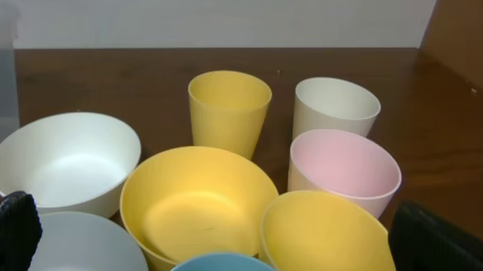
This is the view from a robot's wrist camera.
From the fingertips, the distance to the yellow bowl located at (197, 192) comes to 0.25 meters.
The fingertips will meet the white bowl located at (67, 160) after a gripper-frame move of 0.14 meters left, 0.14 meters down and 0.22 meters forward.
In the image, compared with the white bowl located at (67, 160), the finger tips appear lower.
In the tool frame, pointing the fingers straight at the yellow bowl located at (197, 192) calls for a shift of 0.01 meters left and 0.15 meters down.
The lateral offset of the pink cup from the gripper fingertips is 0.11 meters right.
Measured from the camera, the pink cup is 0.31 meters away.
